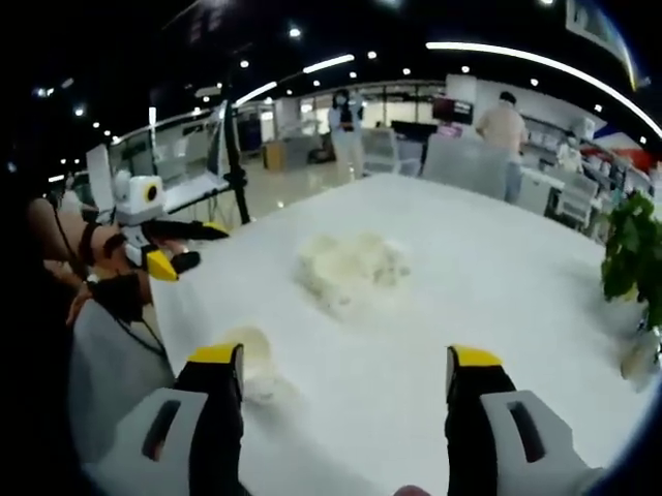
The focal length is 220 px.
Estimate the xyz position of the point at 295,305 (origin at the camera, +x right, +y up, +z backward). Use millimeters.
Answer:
(-80, -92, -361)

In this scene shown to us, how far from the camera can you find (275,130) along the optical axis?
5.350m

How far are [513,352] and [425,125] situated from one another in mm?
5330

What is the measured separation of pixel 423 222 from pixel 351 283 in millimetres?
411

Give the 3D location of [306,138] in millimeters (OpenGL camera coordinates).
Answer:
(-881, 2803, -4917)

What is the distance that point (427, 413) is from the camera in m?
0.191

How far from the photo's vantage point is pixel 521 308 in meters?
0.303

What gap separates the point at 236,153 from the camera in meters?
0.652

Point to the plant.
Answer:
[632,258]

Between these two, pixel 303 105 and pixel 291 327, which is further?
pixel 303 105

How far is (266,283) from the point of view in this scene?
41.0cm

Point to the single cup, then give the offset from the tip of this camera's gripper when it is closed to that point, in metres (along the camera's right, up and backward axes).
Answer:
(248,363), offset (-0.099, -0.050, -0.047)

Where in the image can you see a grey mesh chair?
(103, 372)

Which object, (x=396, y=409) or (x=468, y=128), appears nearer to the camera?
(x=396, y=409)

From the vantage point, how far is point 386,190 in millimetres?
883

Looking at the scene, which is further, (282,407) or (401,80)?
(401,80)

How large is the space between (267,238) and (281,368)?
15.20 inches

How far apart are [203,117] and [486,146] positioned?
258.90 inches

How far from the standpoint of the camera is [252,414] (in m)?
0.195

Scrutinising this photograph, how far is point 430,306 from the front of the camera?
1.124 ft
